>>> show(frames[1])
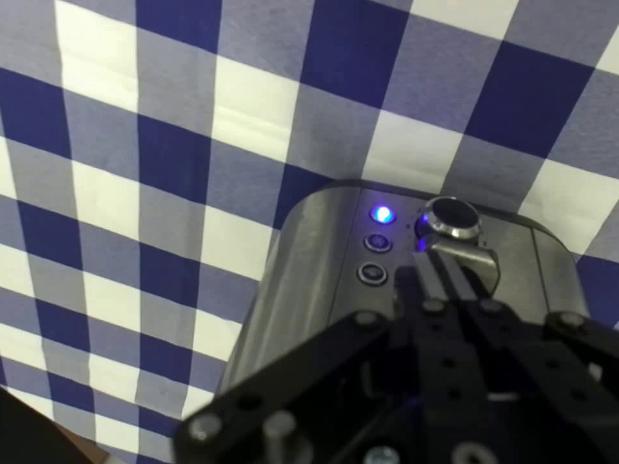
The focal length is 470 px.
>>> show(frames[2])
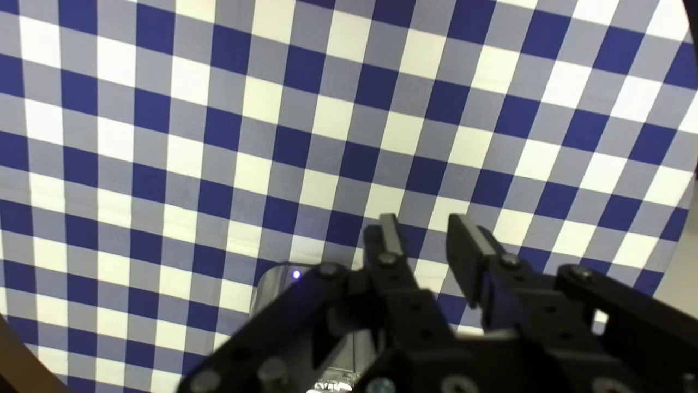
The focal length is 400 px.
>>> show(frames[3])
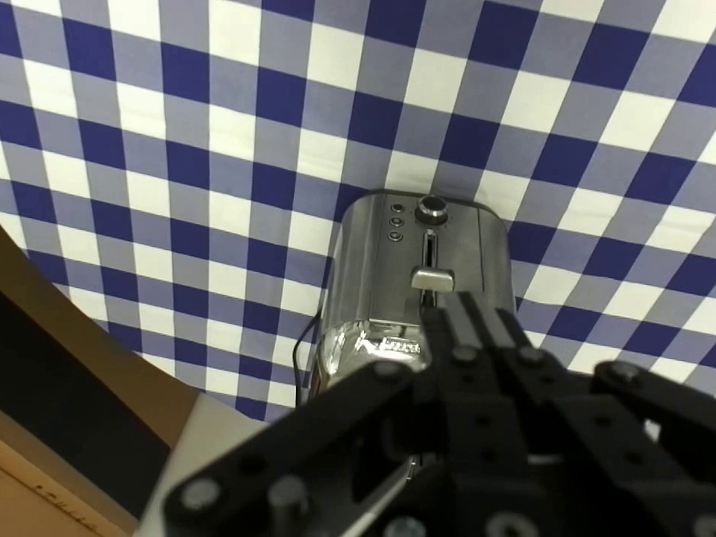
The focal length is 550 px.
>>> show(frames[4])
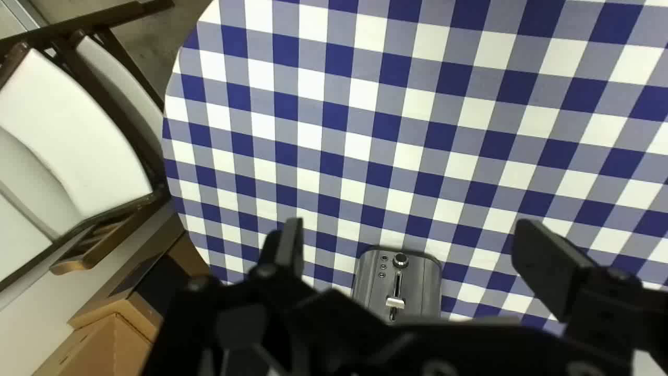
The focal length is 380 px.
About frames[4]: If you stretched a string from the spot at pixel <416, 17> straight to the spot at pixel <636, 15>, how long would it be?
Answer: I get 24.5 centimetres.
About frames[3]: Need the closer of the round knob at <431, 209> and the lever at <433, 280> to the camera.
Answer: The lever is closer.
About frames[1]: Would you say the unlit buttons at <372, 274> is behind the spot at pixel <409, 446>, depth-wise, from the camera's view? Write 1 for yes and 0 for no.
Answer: 1
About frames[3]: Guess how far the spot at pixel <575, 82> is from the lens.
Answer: 41.6 centimetres.
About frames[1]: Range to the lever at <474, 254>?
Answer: The camera is 17.3 centimetres from the lever at <474, 254>.
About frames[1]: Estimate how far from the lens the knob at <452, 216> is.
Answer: That's 18.8 centimetres.
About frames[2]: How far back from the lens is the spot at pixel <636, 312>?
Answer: Depth: 10.5 centimetres.
